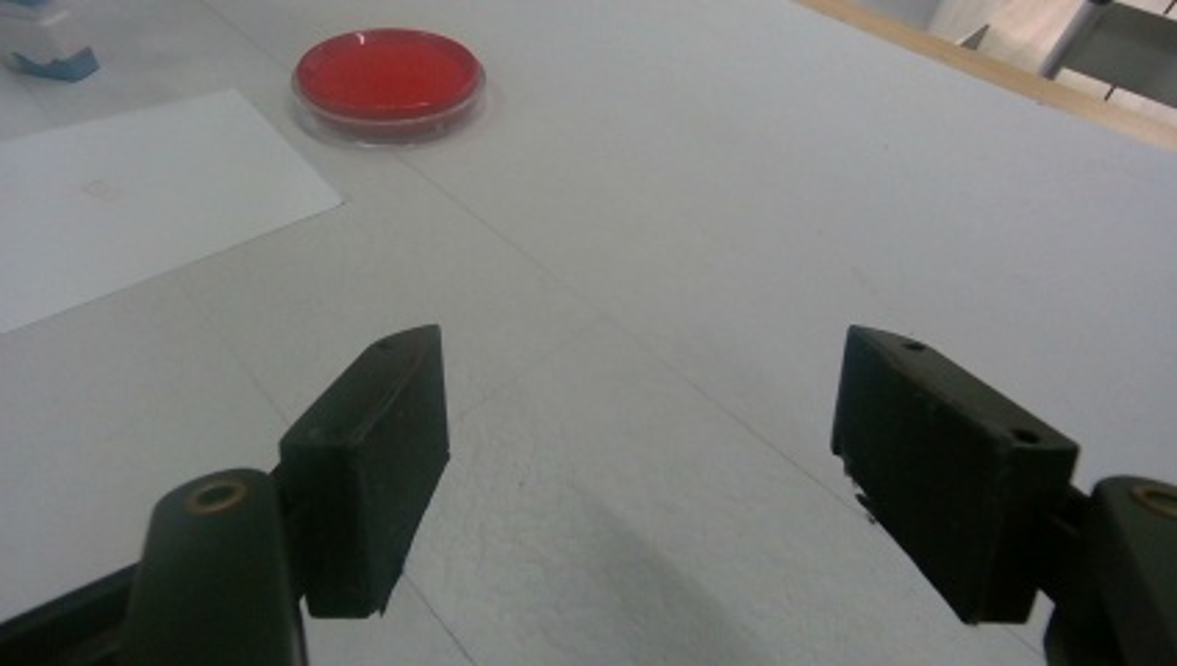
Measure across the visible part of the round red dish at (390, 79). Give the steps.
True size ≈ 7.4 cm
Edge pixels: (295, 83), (481, 83)
Size in pixels = 481 - 295 = 186 px
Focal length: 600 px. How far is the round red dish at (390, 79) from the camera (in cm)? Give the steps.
Depth = focal length * true size / size in pixels = 600 * 7.4 / 186 = 23.9 cm
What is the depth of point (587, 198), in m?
0.232
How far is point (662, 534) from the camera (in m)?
0.145
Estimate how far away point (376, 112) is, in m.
0.234
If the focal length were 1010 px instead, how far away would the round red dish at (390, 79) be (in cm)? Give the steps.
Depth = focal length * true size / size in pixels = 1010 * 7.4 / 186 = 40.2 cm
